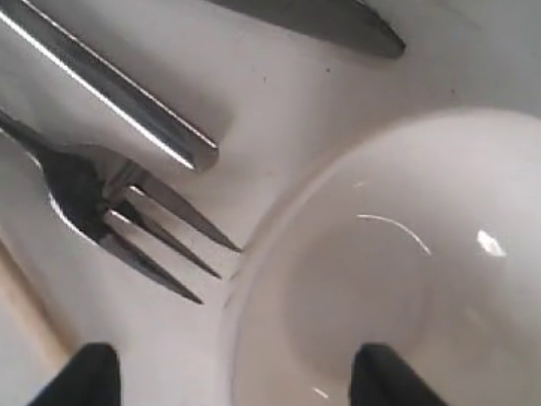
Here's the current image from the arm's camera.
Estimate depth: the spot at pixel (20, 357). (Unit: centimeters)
17.9 cm.
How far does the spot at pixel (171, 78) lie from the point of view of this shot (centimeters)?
19.0 cm.
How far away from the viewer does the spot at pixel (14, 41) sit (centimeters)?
17.4 cm.
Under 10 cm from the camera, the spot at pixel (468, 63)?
No.
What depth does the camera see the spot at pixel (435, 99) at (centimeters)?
22.0 cm.
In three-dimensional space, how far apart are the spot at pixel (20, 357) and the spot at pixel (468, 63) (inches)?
5.9 in.
